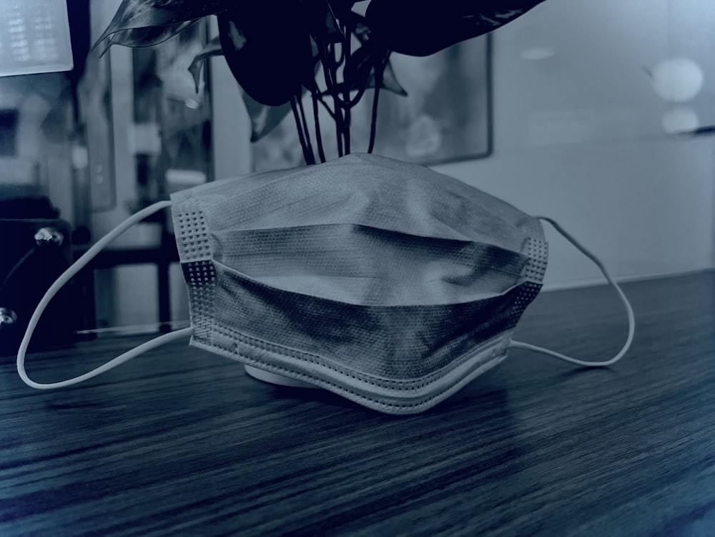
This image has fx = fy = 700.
The face mask at <352, 279> sits 0.299 m from the camera.
From the lens, pixel <230, 34> is about 0.358 m away.
Relative to the camera, pixel <362, 293> sits at a depth of 0.296 m.
The camera sees pixel <455, 320> at a depth of 0.311 m.
Judging by eye, pixel <324, 265> is 0.302 m from the camera.
Straight-line distance, the face mask at <352, 279> to pixel <230, 34>: 0.150 m.
